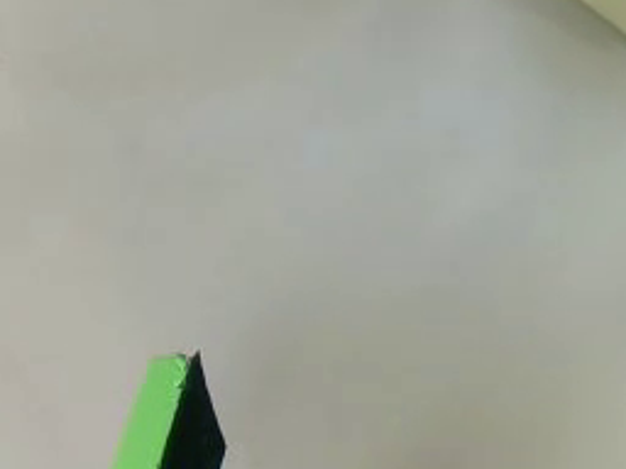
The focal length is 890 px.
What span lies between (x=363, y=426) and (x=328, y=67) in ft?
0.532

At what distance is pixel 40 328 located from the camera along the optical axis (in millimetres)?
406

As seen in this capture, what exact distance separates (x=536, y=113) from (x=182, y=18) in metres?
0.167

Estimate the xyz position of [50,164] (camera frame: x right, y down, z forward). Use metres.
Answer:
(-0.123, -0.031, 0.402)

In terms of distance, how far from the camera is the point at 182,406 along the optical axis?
125 mm

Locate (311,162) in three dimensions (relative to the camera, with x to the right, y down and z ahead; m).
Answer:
(-0.001, -0.032, 0.393)

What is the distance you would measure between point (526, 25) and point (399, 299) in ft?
0.445

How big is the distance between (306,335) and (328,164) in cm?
7.7

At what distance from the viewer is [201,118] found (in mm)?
396

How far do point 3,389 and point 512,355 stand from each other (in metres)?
0.240

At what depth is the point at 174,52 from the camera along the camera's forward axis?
39.6 cm

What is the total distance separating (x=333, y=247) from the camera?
15.48 inches

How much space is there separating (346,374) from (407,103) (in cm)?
12.4

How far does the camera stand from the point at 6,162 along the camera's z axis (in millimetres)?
404

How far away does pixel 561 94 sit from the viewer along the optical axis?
0.382 metres

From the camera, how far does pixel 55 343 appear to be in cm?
40.6

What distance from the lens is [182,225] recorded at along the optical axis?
399mm

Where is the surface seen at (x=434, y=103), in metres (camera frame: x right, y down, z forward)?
(0.053, -0.058, 0.387)
